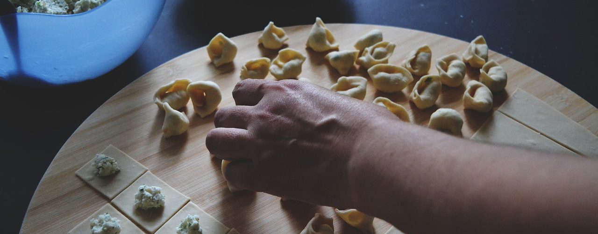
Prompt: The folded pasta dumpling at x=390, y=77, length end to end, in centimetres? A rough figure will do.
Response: 4 centimetres

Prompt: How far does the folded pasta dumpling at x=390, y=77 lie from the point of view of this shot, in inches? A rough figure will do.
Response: 22 inches

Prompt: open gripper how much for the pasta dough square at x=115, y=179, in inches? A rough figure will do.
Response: 2 inches

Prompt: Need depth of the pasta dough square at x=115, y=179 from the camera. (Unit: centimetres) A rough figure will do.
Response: 50 centimetres

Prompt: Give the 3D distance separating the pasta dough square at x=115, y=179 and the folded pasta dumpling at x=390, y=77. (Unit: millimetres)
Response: 226 millimetres

